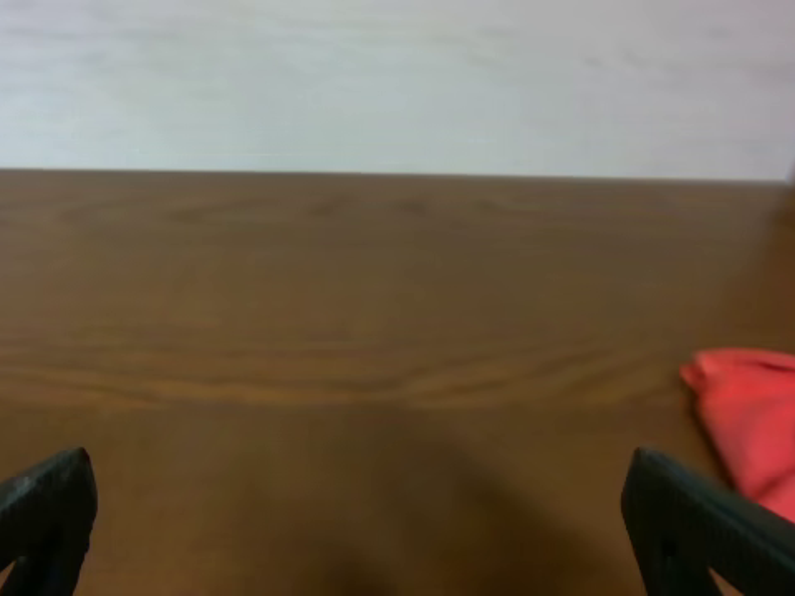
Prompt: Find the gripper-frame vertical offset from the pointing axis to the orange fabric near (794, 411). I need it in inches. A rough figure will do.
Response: Go 5 in down.

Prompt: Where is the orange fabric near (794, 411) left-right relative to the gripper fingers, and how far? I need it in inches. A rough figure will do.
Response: That's 10 in right.

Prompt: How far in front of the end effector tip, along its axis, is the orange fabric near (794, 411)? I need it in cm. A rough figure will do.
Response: That'd be 18 cm.

